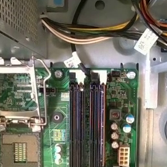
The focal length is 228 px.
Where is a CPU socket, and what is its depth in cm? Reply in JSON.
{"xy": [18, 150], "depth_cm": 23.0}
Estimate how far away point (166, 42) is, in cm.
19.1
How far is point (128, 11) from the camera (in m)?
0.229
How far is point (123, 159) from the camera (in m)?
0.220
